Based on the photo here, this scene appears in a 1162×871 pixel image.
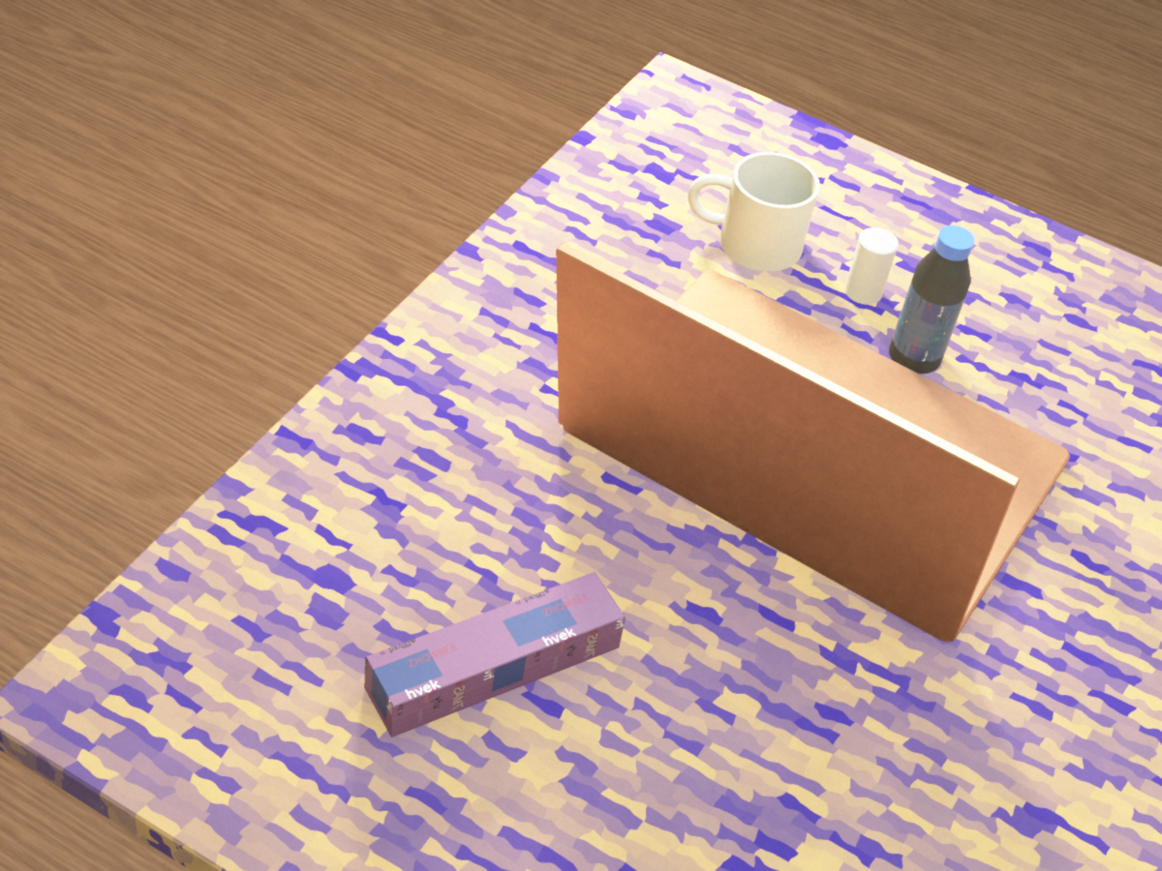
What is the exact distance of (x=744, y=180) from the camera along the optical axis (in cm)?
158.7

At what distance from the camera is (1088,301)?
1.60 meters

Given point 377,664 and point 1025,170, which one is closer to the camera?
point 377,664

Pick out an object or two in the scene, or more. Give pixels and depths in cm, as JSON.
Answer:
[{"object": "bottle", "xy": [933, 302], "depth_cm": 145.0}, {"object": "mug", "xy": [756, 221], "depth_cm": 154.2}]

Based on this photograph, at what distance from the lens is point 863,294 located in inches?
61.22

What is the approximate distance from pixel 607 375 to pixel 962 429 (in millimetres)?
334

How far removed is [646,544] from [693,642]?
0.10m

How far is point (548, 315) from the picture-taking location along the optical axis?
151.0cm

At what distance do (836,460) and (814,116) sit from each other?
204.7 cm

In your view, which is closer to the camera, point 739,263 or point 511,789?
point 511,789

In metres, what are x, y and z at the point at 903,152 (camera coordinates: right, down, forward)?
(0.582, -0.510, 3.113)

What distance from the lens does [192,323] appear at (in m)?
2.62

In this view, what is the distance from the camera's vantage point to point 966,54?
3.35 m

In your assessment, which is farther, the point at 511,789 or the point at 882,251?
the point at 882,251

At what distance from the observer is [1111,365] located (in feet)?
5.07

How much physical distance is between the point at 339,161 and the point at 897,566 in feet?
6.10

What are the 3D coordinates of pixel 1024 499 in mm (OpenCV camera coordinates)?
(361, 52, 1405)

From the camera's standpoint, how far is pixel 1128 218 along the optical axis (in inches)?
120.21
